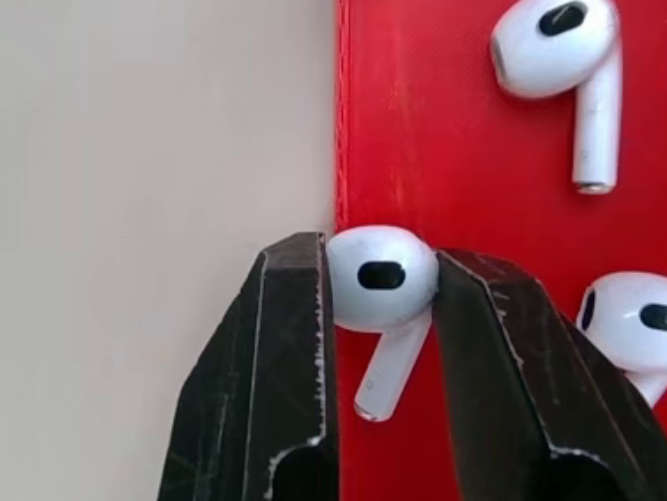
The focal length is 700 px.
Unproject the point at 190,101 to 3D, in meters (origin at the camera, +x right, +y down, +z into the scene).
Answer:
(-0.023, -0.024, 0.110)

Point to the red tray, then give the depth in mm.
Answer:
[446,62], 112 mm

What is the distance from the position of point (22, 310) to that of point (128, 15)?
0.051m

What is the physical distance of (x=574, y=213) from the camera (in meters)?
0.116

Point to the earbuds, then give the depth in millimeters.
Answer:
[383,280], 99 millimeters

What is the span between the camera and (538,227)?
11.7 cm

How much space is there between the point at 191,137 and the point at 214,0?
0.85 inches

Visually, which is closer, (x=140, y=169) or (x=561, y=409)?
(x=561, y=409)

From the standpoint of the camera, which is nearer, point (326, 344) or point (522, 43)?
point (326, 344)

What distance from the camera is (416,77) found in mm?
113

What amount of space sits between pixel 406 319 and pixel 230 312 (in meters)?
0.034

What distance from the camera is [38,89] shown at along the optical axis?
110mm

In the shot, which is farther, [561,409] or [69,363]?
[69,363]

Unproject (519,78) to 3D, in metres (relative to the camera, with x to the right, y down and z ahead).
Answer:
(0.028, -0.026, 0.106)

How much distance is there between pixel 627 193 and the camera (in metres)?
0.115

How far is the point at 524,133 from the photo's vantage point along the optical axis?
0.114 meters

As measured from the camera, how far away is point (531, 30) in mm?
103

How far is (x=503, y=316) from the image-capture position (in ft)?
0.253
